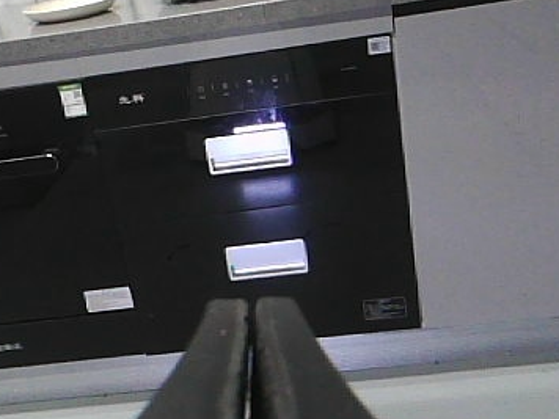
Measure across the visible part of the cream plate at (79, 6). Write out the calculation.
True size ≈ 17.8 cm
Edges: (28, 16), (116, 0)
Size in the image = √((116 − 28)² + (16 − 0)²) = 89 px
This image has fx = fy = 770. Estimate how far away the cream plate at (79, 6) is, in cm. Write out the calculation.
Distance = focal length × true size ÷ size in the image = 770 × 17.8 ÷ 89 = 154.0 cm
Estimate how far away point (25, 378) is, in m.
1.737
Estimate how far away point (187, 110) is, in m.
1.478
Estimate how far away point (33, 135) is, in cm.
151.7
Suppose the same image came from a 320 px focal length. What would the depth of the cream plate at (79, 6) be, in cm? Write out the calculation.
Distance = focal length × true size ÷ size in the image = 320 × 17.8 ÷ 89 = 64.0 cm
